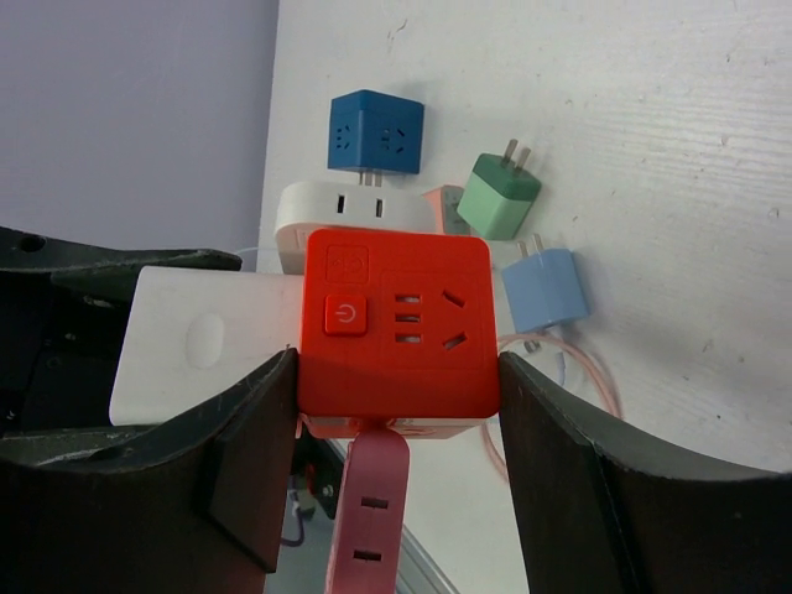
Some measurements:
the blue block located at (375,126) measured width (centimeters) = 7.7
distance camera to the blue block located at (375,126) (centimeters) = 37.9
